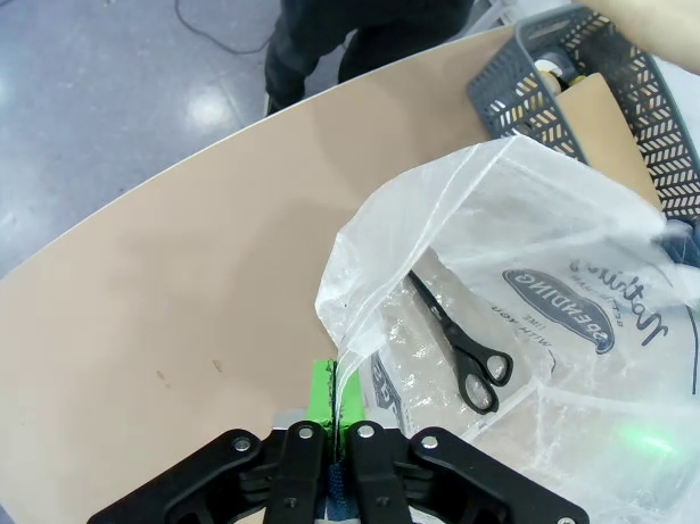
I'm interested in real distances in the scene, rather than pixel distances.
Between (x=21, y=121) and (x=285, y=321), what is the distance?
1507 mm

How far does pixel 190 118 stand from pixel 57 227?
60.4 cm

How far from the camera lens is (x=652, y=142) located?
44.3 cm

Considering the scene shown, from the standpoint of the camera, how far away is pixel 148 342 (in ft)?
1.199

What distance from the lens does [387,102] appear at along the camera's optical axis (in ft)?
1.373

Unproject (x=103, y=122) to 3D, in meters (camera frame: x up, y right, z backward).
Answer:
(0.495, -0.865, -1.213)

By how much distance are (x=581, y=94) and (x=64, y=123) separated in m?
1.541

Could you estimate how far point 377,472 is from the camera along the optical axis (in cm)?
8.8

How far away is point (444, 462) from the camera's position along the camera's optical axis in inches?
3.62

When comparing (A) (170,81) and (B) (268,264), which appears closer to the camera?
(B) (268,264)

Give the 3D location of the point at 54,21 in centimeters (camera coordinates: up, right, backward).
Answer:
(98.9, -119.9, -115.5)

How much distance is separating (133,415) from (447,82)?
0.495 metres

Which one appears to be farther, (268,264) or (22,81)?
(22,81)

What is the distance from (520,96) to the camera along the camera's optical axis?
326mm

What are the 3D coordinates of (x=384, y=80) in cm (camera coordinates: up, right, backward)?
(19.8, 3.7, -41.8)

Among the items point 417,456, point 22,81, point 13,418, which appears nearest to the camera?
point 417,456

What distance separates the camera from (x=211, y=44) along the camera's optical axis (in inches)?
51.12

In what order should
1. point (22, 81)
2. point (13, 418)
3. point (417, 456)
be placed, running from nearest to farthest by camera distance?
point (417, 456) < point (13, 418) < point (22, 81)

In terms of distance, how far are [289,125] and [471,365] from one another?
0.310 meters

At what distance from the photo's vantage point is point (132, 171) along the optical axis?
1.237m

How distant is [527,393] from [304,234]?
0.300 m

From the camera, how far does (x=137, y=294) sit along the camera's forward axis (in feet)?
1.195
